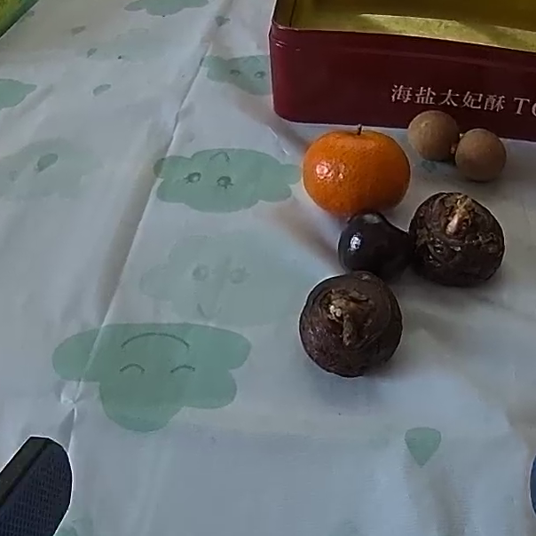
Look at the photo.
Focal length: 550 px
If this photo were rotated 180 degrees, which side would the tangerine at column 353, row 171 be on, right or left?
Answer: left
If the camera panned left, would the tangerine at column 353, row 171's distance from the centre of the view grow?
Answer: yes
